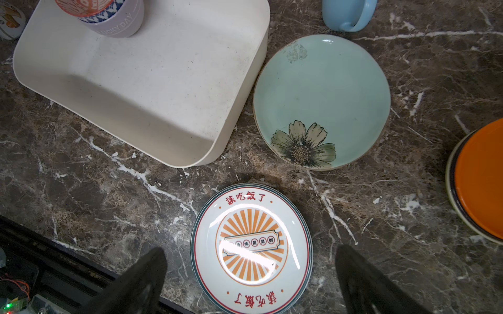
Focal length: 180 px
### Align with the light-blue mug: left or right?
right

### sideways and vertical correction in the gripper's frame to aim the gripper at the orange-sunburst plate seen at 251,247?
3 mm to the right / 150 mm down

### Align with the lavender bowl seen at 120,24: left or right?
left

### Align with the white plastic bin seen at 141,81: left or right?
left

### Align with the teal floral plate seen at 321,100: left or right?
right

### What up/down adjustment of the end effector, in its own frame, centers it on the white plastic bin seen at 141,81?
56 mm up

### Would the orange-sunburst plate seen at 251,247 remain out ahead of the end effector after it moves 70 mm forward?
yes

